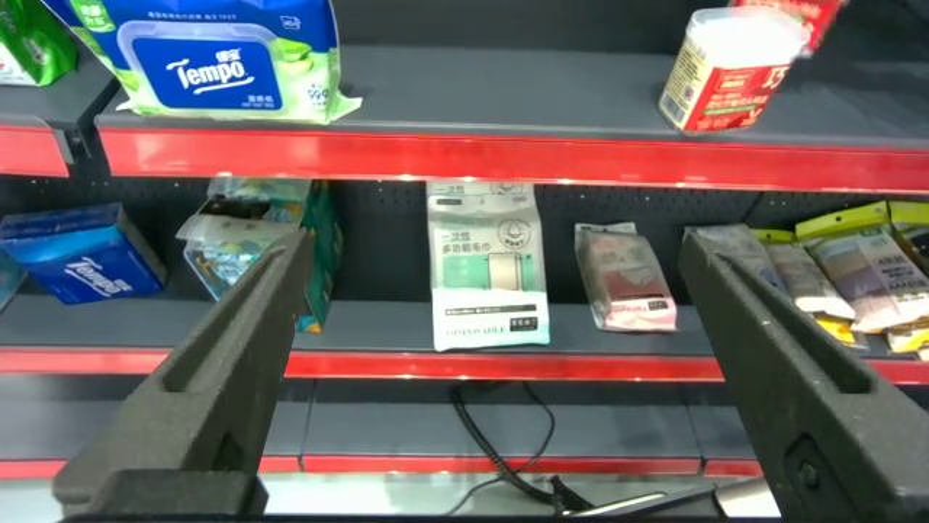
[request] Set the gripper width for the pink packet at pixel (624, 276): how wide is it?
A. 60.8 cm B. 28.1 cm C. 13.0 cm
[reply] C
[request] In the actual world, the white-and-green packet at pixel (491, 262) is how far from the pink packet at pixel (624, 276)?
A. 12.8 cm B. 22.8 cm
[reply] B
